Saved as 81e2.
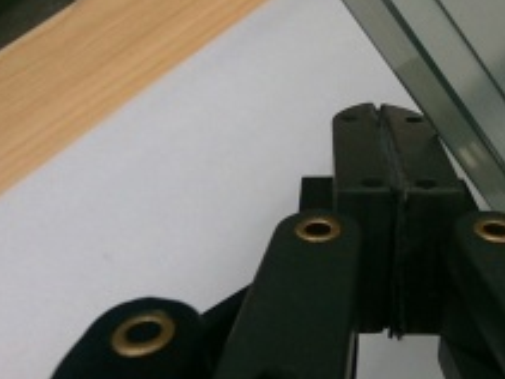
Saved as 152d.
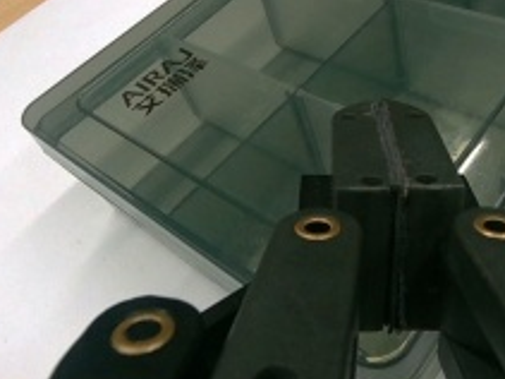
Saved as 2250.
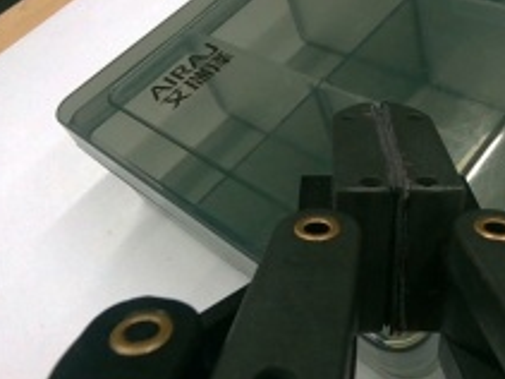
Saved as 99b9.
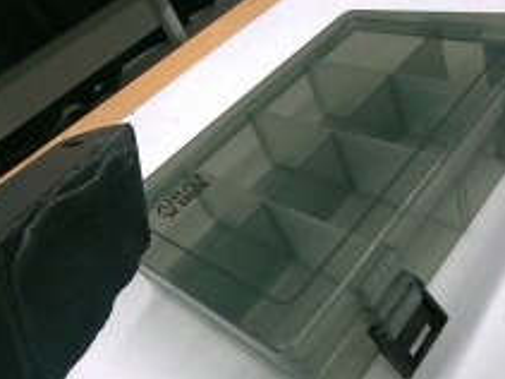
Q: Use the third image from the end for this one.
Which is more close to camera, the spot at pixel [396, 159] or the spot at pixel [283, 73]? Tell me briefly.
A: That's the spot at pixel [396, 159].
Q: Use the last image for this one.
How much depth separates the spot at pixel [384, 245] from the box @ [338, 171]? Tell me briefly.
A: 0.077 m farther.
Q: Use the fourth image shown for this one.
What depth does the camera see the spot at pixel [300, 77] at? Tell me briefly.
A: Roughly 0.303 m from the viewpoint.
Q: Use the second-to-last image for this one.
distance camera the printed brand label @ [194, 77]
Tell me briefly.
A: 0.164 m from the camera.
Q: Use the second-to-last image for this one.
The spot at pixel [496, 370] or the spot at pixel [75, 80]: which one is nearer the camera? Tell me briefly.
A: It's the spot at pixel [496, 370].
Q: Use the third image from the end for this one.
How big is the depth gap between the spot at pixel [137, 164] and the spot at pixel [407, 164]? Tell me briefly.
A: The spot at pixel [137, 164] is farther by 0.054 m.
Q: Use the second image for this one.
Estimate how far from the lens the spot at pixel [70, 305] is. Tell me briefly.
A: Somewhere near 0.178 m.
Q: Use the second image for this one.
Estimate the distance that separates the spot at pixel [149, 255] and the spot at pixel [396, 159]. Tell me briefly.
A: It's about 0.111 m.
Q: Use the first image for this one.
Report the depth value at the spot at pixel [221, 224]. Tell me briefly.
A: Looks like 0.153 m.
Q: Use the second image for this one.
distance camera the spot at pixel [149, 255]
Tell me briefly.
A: Approximately 0.180 m.
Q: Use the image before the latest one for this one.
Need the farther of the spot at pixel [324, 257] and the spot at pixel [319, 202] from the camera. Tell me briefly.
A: The farther one is the spot at pixel [319, 202].
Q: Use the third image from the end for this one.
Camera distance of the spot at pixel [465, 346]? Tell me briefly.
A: 0.076 m or so.
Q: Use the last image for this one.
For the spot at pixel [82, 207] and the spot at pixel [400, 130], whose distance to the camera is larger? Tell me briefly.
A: The more distant is the spot at pixel [400, 130].
